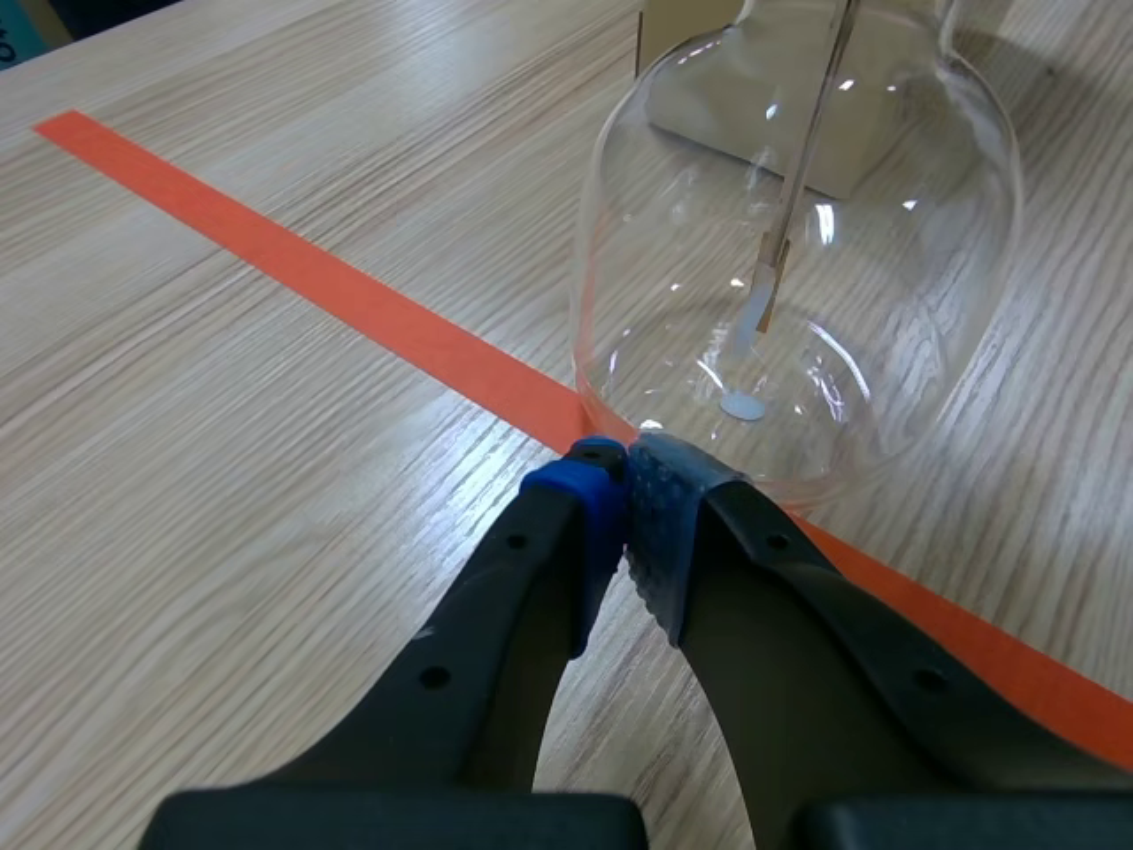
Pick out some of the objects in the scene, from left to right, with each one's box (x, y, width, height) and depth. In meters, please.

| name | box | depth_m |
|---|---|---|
| orange tape strip | [35, 112, 1098, 657] | 0.146 |
| clear glass flask | [572, 0, 449, 508] | 0.247 |

